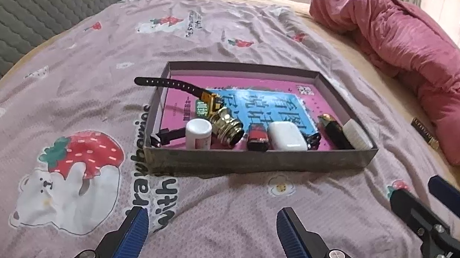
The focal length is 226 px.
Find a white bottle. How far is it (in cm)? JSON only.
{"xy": [198, 134], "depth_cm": 22.3}
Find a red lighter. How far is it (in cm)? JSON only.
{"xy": [258, 137], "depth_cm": 23.7}
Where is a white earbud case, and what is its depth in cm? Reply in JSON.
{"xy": [287, 136], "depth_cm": 26.6}
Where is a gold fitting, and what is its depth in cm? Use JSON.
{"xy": [228, 128], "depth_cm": 25.2}
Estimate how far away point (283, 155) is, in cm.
23.9
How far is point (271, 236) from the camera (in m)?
0.21
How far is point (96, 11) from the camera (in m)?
0.82
